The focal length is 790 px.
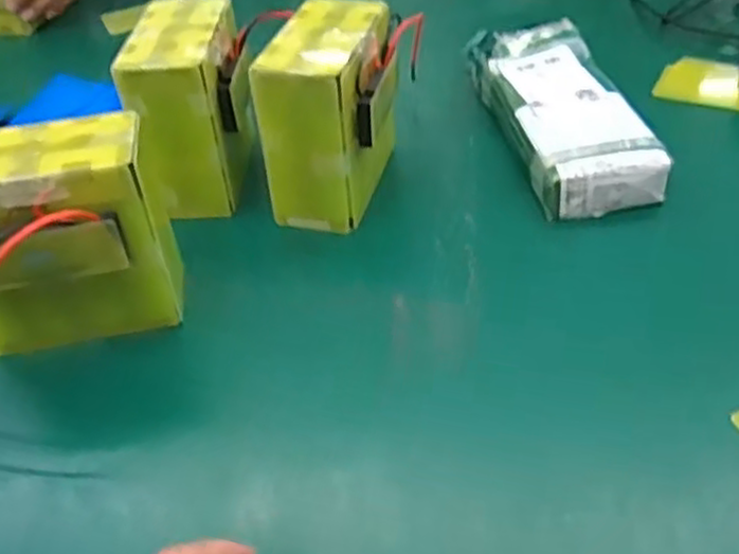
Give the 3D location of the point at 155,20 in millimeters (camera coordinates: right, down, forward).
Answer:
(-182, -218, 669)

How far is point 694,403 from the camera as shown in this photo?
493 millimetres

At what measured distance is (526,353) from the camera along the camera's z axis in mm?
536

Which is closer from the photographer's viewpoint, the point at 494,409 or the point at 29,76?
the point at 494,409

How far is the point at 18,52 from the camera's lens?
102.7cm

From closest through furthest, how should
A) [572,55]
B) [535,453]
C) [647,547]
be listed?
[647,547] < [535,453] < [572,55]

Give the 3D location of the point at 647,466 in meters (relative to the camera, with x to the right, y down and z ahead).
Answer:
(0.165, 0.112, 0.469)

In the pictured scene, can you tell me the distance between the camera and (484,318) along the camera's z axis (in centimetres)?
56.4

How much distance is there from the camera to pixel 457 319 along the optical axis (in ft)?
1.866

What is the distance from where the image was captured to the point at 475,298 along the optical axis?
0.582 meters

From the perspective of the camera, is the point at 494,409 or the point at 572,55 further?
the point at 572,55

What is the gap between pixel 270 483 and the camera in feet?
1.586

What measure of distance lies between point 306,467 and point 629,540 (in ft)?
0.633

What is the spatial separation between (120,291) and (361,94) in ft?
0.766

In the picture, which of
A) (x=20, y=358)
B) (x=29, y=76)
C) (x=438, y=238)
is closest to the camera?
(x=20, y=358)

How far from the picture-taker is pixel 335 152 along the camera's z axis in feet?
2.017

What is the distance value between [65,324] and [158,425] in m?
0.107

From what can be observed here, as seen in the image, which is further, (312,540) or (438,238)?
(438,238)

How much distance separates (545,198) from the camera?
0.644 metres

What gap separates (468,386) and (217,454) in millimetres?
170

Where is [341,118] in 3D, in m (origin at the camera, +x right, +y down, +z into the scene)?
(-0.021, -0.120, 0.597)

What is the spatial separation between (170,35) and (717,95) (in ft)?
1.730

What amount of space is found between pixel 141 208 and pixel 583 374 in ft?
1.023
